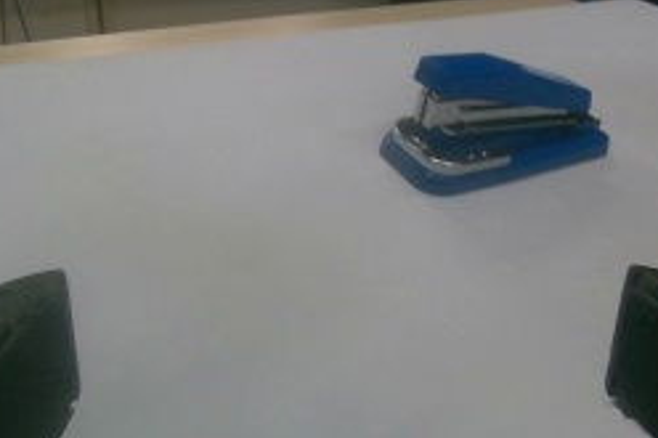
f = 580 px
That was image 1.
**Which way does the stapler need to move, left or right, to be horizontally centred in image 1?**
left

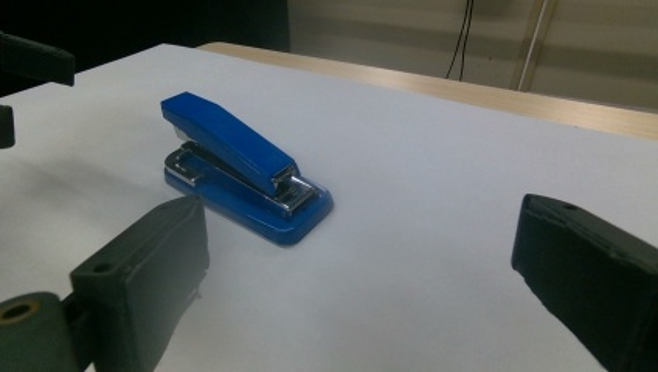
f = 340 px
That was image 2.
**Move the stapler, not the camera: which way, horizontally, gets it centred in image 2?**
right

